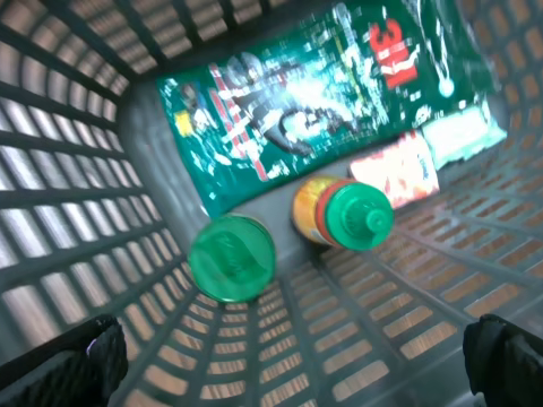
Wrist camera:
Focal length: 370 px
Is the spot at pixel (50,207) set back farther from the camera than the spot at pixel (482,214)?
no

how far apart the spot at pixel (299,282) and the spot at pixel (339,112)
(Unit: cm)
They're about 16.3 centimetres apart.

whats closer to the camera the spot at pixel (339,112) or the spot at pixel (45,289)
The nearer one is the spot at pixel (45,289).

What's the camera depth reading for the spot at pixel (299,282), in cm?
About 32.2 centimetres from the camera.

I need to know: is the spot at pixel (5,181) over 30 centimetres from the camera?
no

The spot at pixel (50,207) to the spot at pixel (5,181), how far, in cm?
About 2.7 centimetres, straight-line.

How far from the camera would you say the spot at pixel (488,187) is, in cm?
I'd say 28.9 centimetres.

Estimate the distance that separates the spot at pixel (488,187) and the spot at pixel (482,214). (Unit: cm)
My estimate is 5.3 centimetres.

